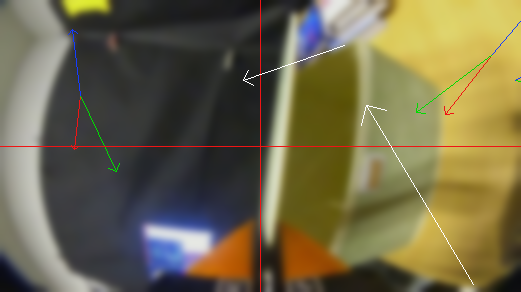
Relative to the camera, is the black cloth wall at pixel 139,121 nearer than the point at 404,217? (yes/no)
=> No.
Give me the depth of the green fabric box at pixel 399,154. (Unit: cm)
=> 15.8 cm.
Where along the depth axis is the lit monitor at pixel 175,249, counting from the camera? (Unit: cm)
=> 86.9 cm.
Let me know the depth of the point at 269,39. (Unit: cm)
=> 93.7 cm.
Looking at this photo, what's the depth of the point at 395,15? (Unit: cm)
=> 27.4 cm.
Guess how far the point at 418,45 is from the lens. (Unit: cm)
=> 23.8 cm.
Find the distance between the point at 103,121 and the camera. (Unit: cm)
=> 87.7 cm.
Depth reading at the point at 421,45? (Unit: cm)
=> 23.1 cm.
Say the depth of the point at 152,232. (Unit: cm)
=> 84.2 cm.
